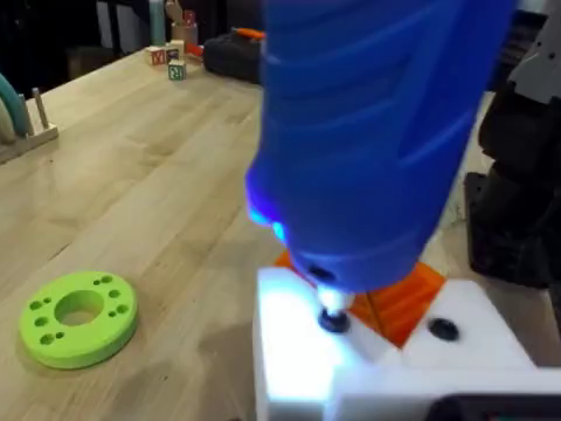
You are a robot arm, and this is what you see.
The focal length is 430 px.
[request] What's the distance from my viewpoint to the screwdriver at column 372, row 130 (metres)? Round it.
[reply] 0.08 m
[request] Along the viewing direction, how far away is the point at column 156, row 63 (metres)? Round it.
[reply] 0.91 m
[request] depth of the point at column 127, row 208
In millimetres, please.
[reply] 471 mm
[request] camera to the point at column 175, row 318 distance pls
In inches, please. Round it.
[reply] 14 in
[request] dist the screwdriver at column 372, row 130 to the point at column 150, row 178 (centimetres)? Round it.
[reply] 49 cm
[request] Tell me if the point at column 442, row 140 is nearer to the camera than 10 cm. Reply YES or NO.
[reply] YES
